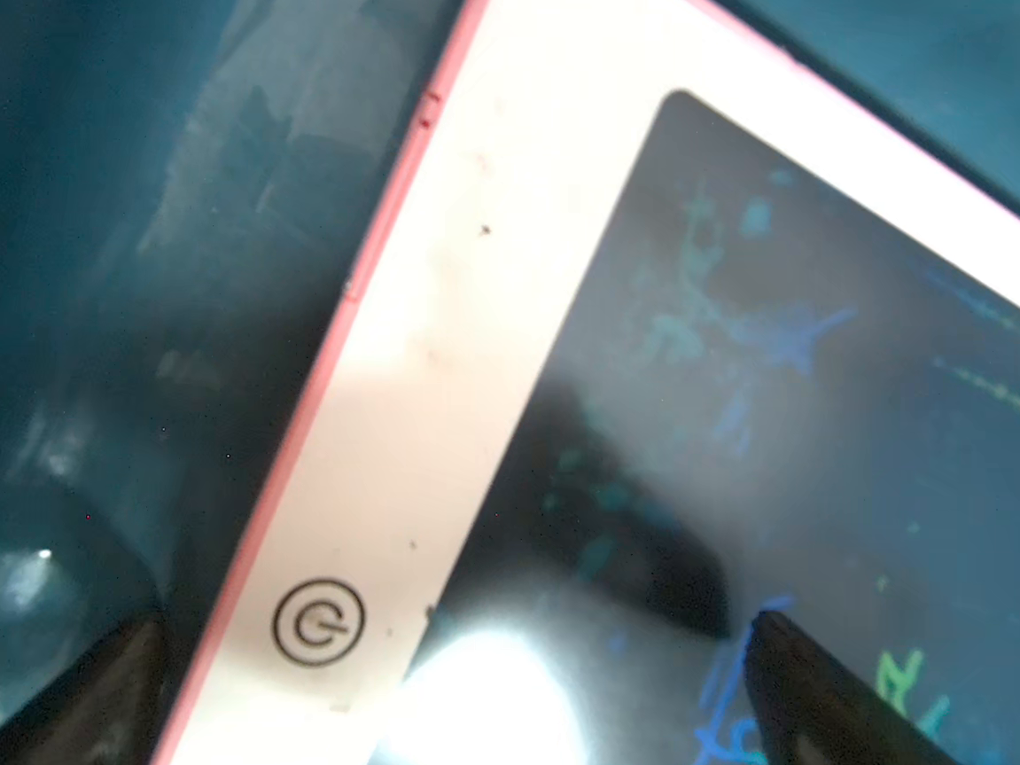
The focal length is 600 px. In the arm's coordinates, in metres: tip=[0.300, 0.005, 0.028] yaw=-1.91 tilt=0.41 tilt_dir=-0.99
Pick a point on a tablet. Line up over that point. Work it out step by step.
Tablet: at (714, 372)
Going straight down, the gripper lands at: (455, 640)
Offset right in the image ≈ 0.043 m
Offset up in the image ≈ 0.040 m
Image right, in the arm's axes = (cos(yaw), sin(yaw)) = (cos(-1.91), sin(-1.91)) = (-0.333, -0.943)
Image up, in the arm's axes = (-sin(yaw), cos(yaw)) = (0.943, -0.333)
Move = offset right × image right + offset up × image up = 0.043 × (-0.333, -0.943) + 0.040 × (0.943, -0.333) = (0.023, -0.054) m
New position = tip + move = (0.300, 0.005) + (0.023, -0.054) = (0.323, -0.049) m
Distance to move = √(0.023² + (-0.054)²) = 0.059 m
Lined up before the move (within 0.02 m)? 0.059 ≥ 0.02, so no
